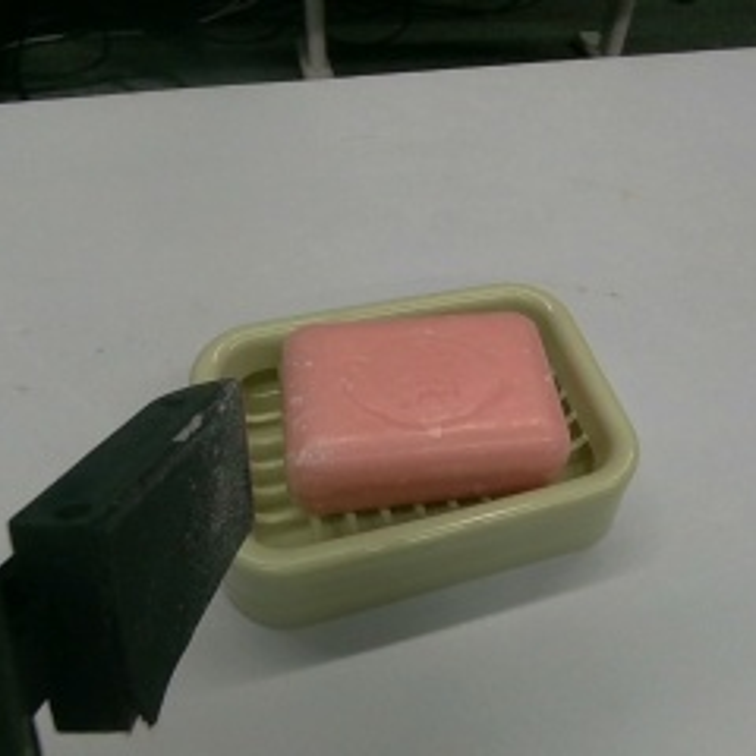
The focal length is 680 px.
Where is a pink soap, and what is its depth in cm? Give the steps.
Pixel: (423, 417)
Edge pixels: (286, 422), (556, 400)
Apparent size = sqrt((556 - 286)**2 + (422 - 400)**2) = 271 px
Actual size ~ 7.4 cm
Distance from the camera = focal length * actual size / apparent size = 680 * 7.4 / 271 = 18.6 cm
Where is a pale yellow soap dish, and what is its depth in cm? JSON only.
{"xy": [329, 565], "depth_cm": 17.0}
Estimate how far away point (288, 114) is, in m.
0.342
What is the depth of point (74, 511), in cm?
6.5
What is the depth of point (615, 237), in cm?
30.8
